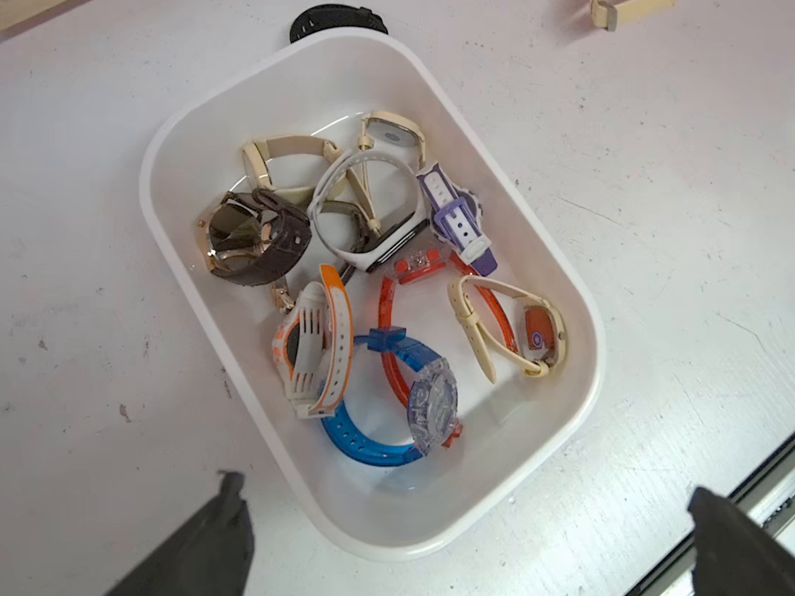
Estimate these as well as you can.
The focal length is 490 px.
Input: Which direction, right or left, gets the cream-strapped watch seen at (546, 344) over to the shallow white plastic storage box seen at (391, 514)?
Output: left
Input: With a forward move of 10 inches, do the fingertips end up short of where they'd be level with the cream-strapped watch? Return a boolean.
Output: false
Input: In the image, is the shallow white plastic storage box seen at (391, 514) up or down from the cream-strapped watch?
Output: down
